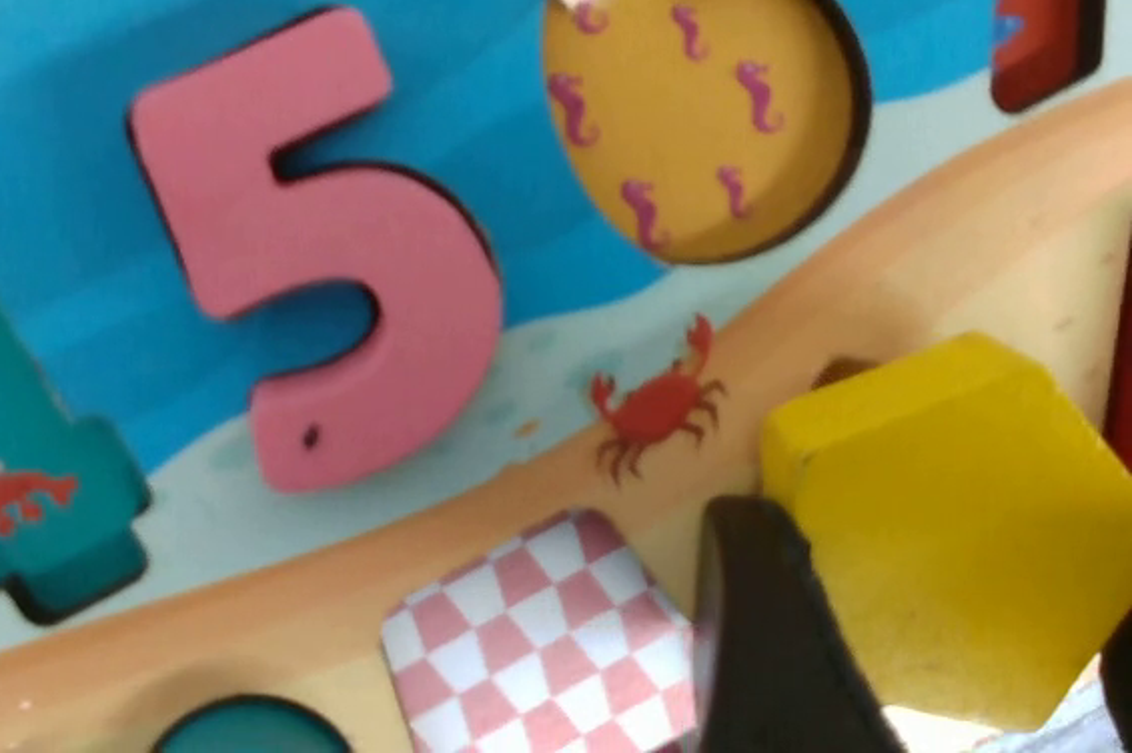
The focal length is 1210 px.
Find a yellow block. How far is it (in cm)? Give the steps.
Position in the image: (960, 503)
Edge pixels: (884, 367), (1063, 696)
Apparent span = √((1063 − 884)² + (696 − 367)²) = 375 px
Real span ≈ 3.6 cm
Depth = focal length × real span / apparent span = 1210 × 3.6 / 375 = 11.6 cm
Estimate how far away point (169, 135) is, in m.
0.106
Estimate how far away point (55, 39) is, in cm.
11.0
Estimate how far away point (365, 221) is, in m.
0.110
